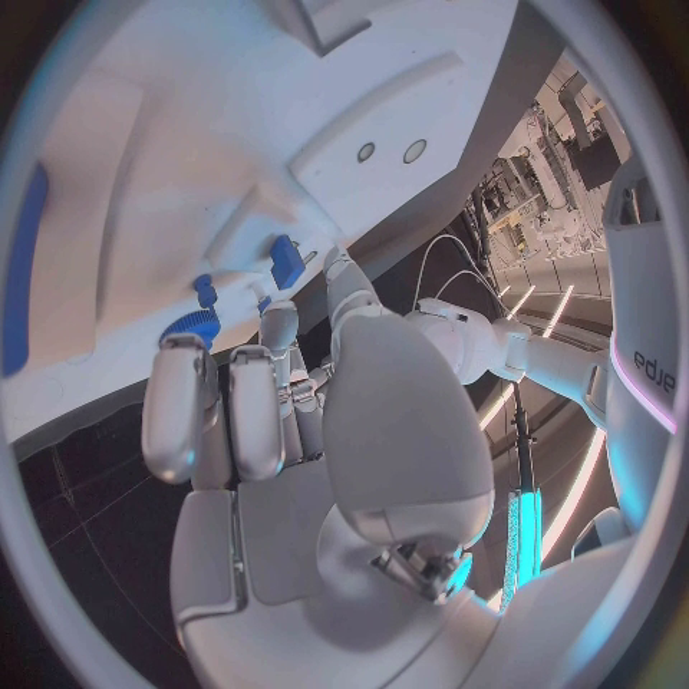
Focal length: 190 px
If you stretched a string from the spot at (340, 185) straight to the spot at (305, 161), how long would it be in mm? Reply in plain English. I get 36 mm.
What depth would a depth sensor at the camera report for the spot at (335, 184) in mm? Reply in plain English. The camera is 112 mm from the spot at (335, 184).
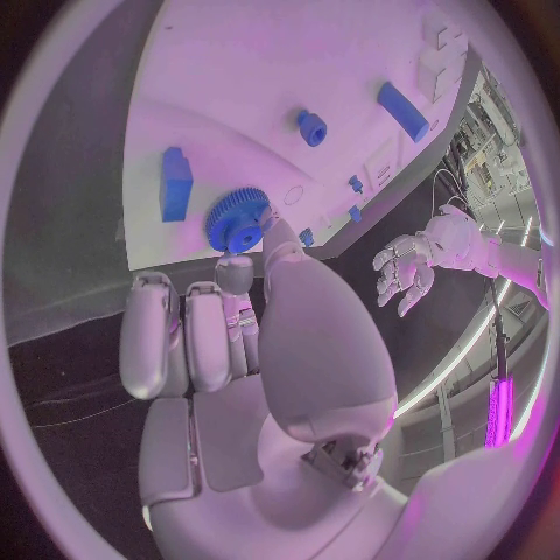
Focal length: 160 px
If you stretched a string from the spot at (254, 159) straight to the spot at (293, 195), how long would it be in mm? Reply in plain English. I get 69 mm.
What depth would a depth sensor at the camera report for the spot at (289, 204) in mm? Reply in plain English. The camera is 172 mm from the spot at (289, 204).
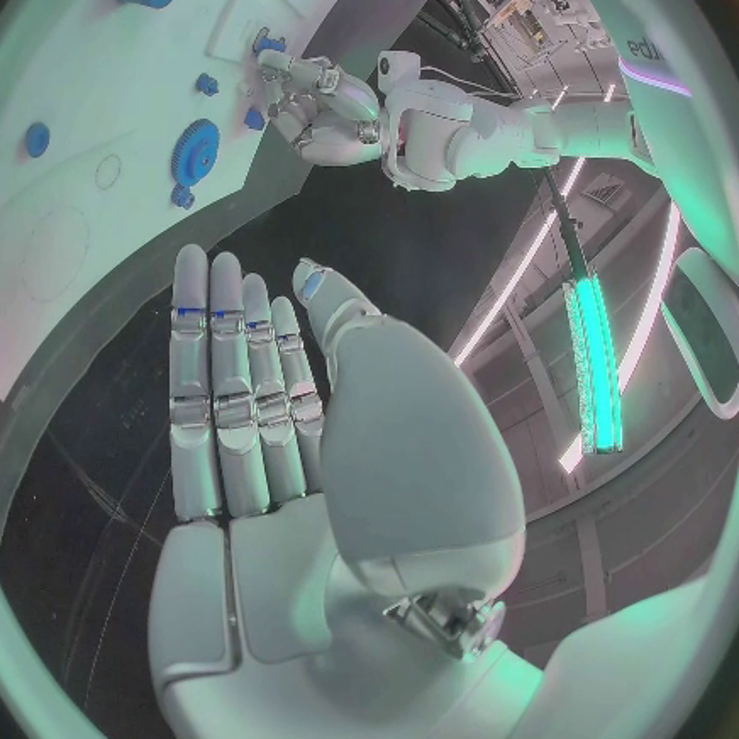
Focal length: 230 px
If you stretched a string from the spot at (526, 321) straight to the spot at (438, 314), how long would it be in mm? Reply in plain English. I get 2062 mm.
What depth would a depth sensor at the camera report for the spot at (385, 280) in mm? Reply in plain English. The camera is 1131 mm from the spot at (385, 280).
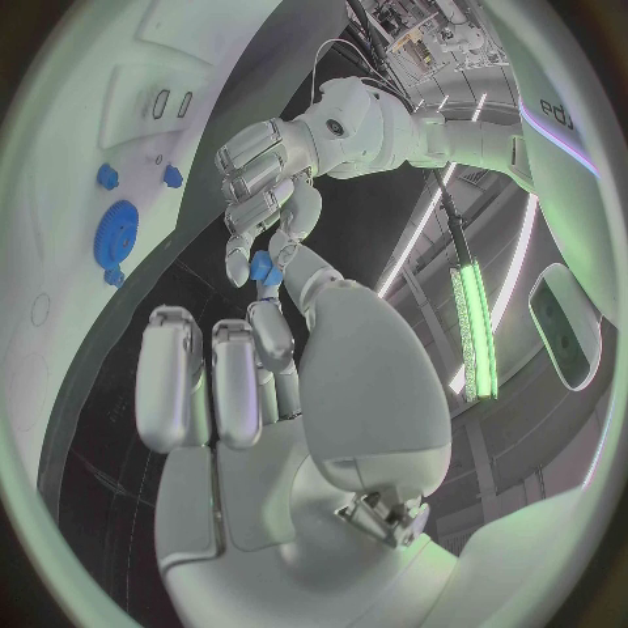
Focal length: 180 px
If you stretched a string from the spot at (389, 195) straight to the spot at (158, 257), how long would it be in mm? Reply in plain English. I get 1360 mm.
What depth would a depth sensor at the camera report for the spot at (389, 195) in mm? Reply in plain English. The camera is 1101 mm from the spot at (389, 195).
